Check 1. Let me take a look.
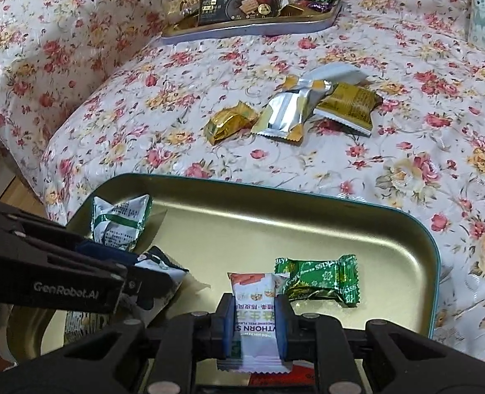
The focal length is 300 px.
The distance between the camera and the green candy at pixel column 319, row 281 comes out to 0.187 m.
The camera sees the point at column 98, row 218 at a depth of 0.257 m.
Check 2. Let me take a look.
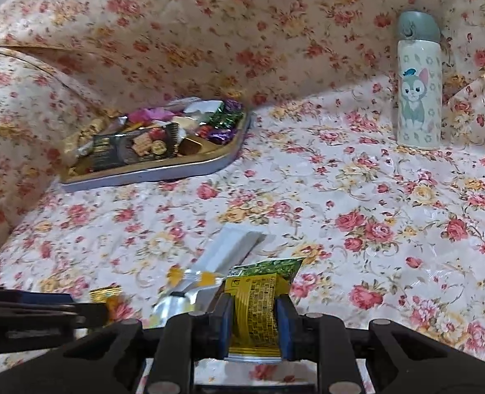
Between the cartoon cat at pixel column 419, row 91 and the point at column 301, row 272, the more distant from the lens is the cartoon cat at pixel column 419, row 91.
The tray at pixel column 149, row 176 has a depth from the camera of 0.407 m.
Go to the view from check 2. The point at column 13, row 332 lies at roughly 0.113 m from the camera.
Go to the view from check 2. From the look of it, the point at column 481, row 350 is 0.152 m from the camera.
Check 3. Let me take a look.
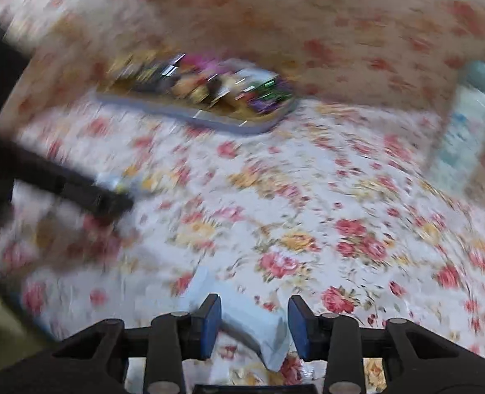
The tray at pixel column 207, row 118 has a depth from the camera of 0.387 m.
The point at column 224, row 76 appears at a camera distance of 0.435 m.
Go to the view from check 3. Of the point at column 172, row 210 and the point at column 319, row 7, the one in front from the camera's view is the point at column 172, row 210.
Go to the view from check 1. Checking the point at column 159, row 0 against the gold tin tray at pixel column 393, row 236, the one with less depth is the gold tin tray at pixel column 393, row 236.
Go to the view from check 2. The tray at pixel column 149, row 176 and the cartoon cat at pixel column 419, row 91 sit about 0.379 m from each other.
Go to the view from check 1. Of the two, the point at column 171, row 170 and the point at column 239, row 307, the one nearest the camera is the point at column 239, row 307.
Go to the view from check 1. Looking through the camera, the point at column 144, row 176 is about 0.286 m away.
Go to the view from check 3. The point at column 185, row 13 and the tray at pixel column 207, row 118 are 0.297 m apart.
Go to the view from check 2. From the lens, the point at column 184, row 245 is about 0.304 m away.
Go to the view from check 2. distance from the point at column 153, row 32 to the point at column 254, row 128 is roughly 0.232 m
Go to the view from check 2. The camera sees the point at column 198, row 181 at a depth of 0.381 m.
